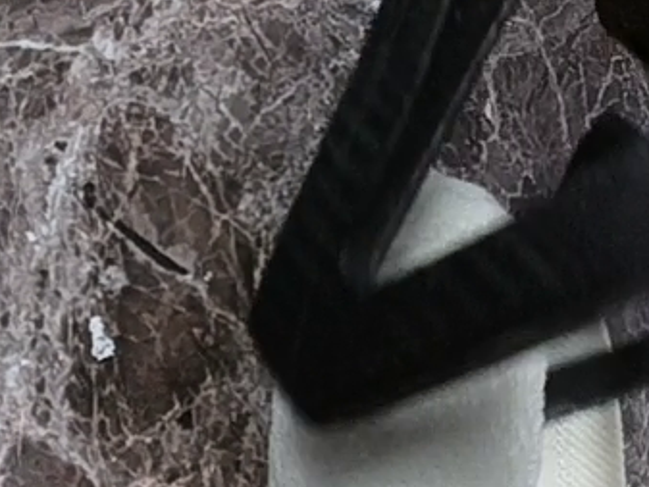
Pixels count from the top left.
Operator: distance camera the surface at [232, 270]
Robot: 130 millimeters
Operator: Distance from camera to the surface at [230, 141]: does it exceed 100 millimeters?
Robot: yes
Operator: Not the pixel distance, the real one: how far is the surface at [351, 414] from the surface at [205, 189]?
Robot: 78 millimeters
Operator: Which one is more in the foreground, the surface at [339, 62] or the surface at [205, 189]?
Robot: the surface at [205, 189]
